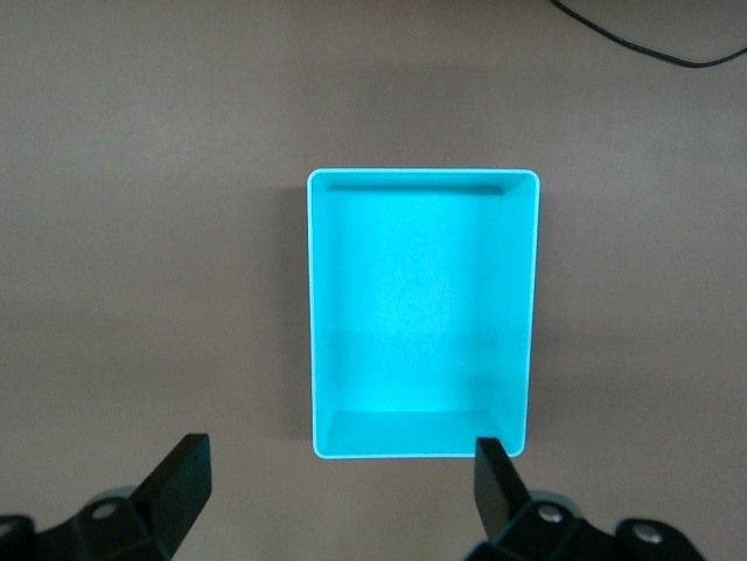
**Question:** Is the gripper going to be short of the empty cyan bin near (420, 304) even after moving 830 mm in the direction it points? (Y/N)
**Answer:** N

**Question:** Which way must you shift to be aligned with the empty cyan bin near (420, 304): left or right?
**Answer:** I'm going with right.

